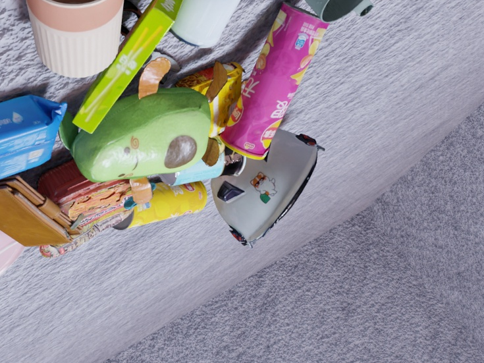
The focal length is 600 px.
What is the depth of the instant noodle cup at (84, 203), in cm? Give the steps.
Opposite edges: (70, 160), (70, 251)
Physical span across the line of sight: about 13.1 cm
Apparent span = 251 - 160 = 91 px
Depth = focal length * physical span / apparent span = 600 * 13.1 / 91 = 86.4 cm
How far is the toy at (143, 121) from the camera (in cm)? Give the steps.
Opposite edges: (78, 171), (227, 73)
Physical span across the line of sight: about 22.5 cm
Apparent span = sqrt((227 - 78)^2 + (171 - 73)^2) = 178 px
Depth = focal length * physical span / apparent span = 600 * 22.5 / 178 = 75.8 cm
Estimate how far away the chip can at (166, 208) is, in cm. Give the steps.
Opposite edges: (112, 227), (206, 204)
Physical span across the line of sight: about 17.3 cm
Apparent span = sqrt((206 - 112)^2 + (227 - 204)^2) = 97 px
Depth = focal length * physical span / apparent span = 600 * 17.3 / 97 = 107.0 cm
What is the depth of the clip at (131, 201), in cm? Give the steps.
Opposite edges: (123, 206), (156, 186)
Physical span across the line of sight: about 5.5 cm
Apparent span = sqrt((156 - 123)^2 + (206 - 186)^2) = 39 px
Depth = focal length * physical span / apparent span = 600 * 5.5 / 39 = 84.6 cm
